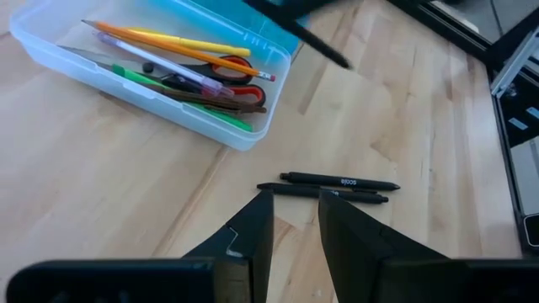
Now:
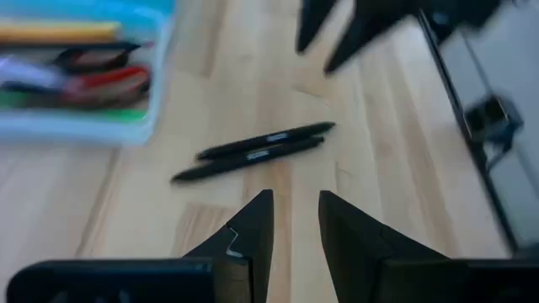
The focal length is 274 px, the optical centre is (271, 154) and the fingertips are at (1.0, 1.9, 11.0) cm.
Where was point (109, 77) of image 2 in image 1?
[234, 90]
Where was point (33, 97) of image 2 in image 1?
[177, 92]
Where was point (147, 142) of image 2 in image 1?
[249, 151]
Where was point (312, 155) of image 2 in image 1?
[373, 208]
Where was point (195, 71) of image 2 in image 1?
[294, 107]
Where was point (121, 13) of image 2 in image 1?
[255, 47]
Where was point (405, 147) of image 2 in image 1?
[458, 230]
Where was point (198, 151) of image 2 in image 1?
[283, 172]
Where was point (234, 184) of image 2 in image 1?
[304, 210]
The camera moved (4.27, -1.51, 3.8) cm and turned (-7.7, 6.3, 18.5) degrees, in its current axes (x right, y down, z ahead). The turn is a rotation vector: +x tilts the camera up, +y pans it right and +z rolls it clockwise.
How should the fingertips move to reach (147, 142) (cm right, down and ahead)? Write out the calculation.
In image 1: (249, 151)
Lens distortion: small
Without the rotation = (249, 151) rotated by (7.7, -6.3, -18.5) degrees = (213, 126)
Parallax in x = 213 − 147 = 66 px
Pixels from centre = 213 − 271 = -58 px
Depth = (focal length × move right − pixels from centre × move ahead) ÷ parallax = (274 × 4.27 − (-58) × 3.8) ÷ 66 = (1169.98 − (-220.4)) ÷ 66 = 1390.38 ÷ 66 = 21.1 cm
Right of the camera = (x − centre x) × depth ÷ focal length = (147 − 271) × 21.1 ÷ 274 = -9.5 cm
Down from the camera = (y − centre y) × depth ÷ focal length = (142 − 154) × 21.1 ÷ 274 = -0.9 cm
From the fingertips = (right, down, depth) − fingertips = (-9.5, -0.9, 21.1) − (1.0, 1.9, 11.0) = (-10.5, -2.8, 10.1) cm
Would closing now pinch that exact spot? no
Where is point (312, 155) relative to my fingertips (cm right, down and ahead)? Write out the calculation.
In image 1: (373, 208)
Lens distortion: small
Without the rotation = (373, 208) rotated by (7.7, -6.3, -18.5) degrees = (345, 141)
Parallax in x = 345 − 312 = 33 px
Pixels from centre = 345 − 271 = 74 px
Depth = (focal length × move right − pixels from centre × move ahead) ÷ parallax = (274 × 4.27 − 74 × 3.8) ÷ 33 = (1169.98 − 281.2) ÷ 33 = 888.78 ÷ 33 = 26.9 cm
Right of the camera = (x − centre x) × depth ÷ focal length = (312 − 271) × 26.9 ÷ 274 = 4.0 cm
Down from the camera = (y − centre y) × depth ÷ focal length = (155 − 154) × 26.9 ÷ 274 = 0.1 cm
From the fingertips = (right, down, depth) − fingertips = (4.0, 0.1, 26.9) − (1.0, 1.9, 11.0) = (3.0, -1.8, 15.9) cm
Would closing now pinch that exact spot? no
